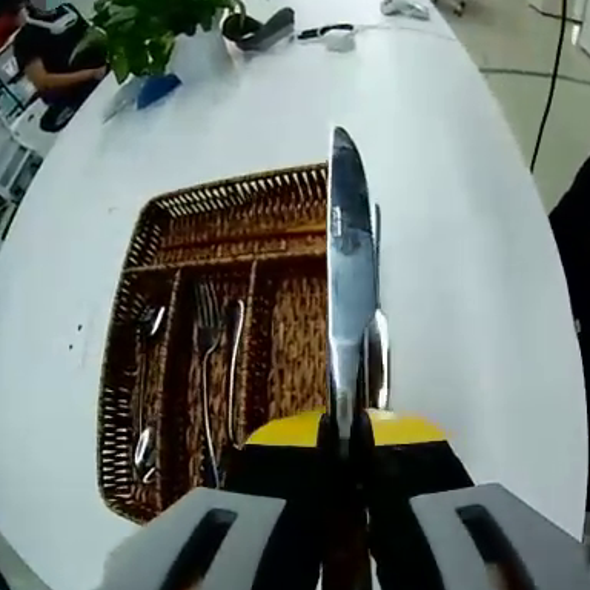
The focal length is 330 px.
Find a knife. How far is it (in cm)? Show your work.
Position in the image: (351, 220)
Endpoints: (329, 292), (375, 292)
Apparent size = 375 - 329 = 46 px
True size: about 1.8 cm
Depth = focal length * true size / apparent size = 330 * 1.8 / 46 = 12.9 cm
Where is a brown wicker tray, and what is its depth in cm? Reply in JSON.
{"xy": [248, 235], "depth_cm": 34.1}
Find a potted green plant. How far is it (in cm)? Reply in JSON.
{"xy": [135, 28], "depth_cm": 37.1}
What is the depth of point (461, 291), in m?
0.28
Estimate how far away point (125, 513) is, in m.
0.19
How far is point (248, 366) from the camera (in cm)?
24.3
